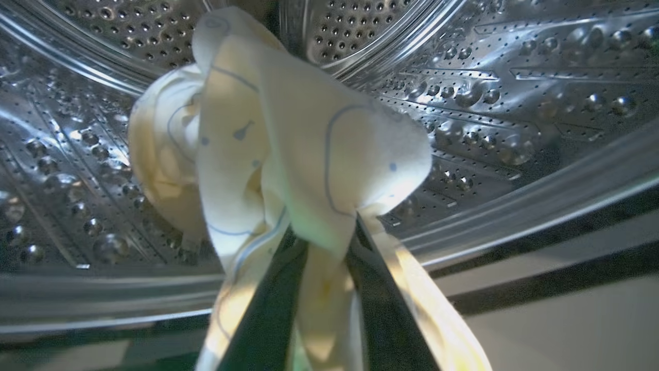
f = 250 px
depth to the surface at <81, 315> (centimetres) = 11.0
